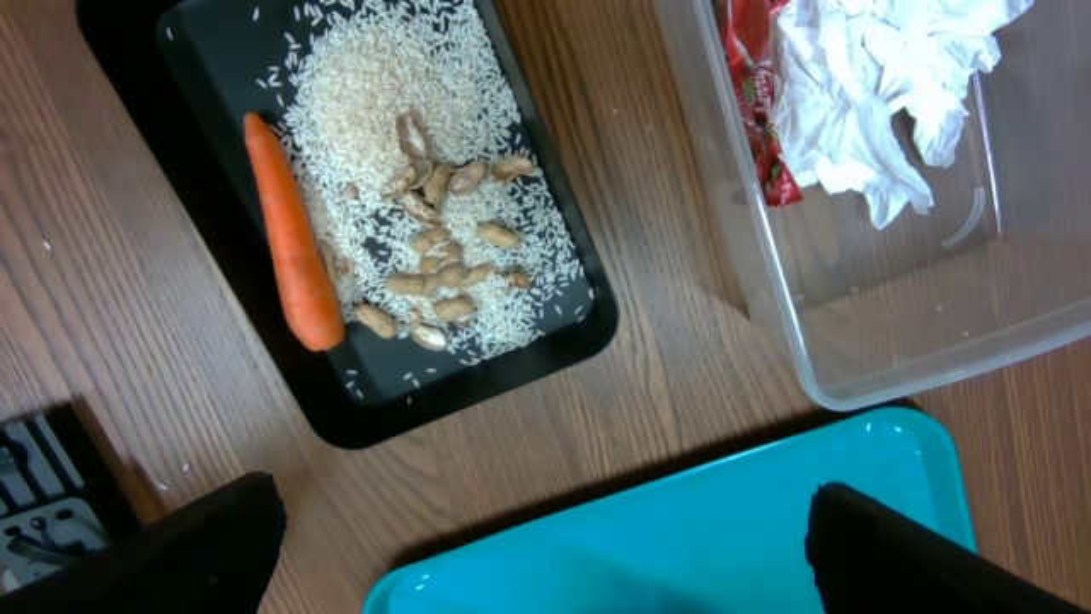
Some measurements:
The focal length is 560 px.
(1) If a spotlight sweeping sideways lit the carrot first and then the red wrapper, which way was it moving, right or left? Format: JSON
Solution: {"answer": "right"}
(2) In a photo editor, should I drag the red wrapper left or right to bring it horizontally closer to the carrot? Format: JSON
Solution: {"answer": "left"}
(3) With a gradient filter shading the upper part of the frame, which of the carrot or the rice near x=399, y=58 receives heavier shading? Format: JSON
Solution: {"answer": "the rice"}
